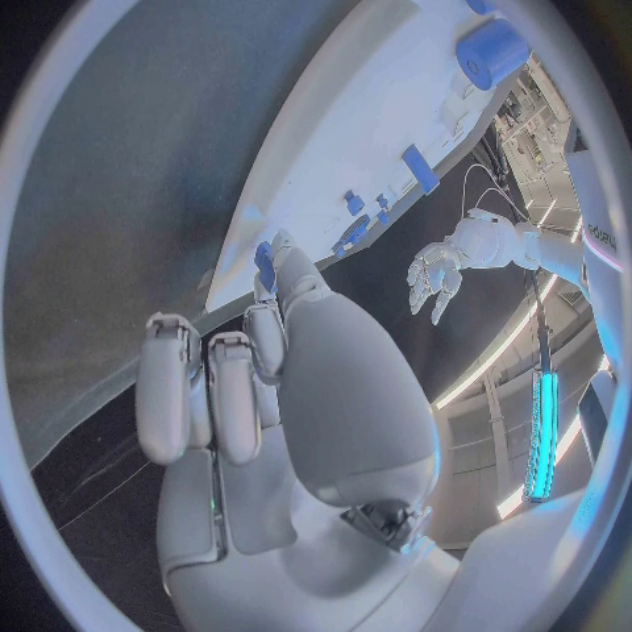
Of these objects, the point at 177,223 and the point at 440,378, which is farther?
the point at 440,378

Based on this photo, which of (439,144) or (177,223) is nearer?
(177,223)

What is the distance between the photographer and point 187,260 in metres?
0.09

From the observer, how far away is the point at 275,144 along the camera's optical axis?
6.6 cm

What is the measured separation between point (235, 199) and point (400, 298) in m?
1.21

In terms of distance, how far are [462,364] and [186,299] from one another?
1569 mm

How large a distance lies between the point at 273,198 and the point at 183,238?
0.172 feet

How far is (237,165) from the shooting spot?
68mm

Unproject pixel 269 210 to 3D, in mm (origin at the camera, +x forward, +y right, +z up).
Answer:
(87, -22, 46)

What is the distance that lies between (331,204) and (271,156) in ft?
0.25

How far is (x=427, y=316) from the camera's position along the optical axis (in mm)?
1065

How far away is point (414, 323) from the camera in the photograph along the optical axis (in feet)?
3.63

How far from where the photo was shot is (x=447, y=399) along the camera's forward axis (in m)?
1.75

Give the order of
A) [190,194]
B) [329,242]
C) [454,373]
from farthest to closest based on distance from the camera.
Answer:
[454,373] → [329,242] → [190,194]

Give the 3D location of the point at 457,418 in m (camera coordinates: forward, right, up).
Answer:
(2.106, 2.400, -1.339)

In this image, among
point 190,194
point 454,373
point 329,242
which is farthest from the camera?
point 454,373

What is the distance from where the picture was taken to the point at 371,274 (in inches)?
44.73

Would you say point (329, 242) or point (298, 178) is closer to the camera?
point (298, 178)

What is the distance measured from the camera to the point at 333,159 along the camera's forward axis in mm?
83

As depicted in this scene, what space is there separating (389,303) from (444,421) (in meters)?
2.44

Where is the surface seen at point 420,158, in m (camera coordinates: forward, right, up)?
(0.115, 0.097, 0.111)

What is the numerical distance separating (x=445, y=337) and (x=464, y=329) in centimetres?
15.4

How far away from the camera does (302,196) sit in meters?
0.10
